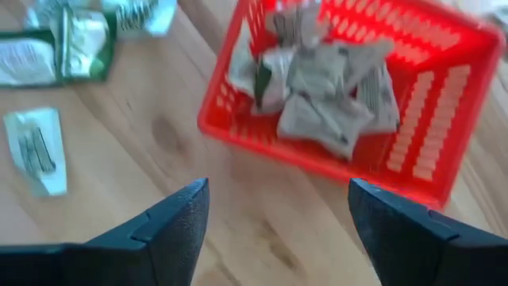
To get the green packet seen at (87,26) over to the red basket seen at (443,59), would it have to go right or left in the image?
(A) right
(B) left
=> (A)
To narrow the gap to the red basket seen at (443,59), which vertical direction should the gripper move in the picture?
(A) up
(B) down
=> (A)
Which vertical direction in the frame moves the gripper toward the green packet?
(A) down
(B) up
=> (B)
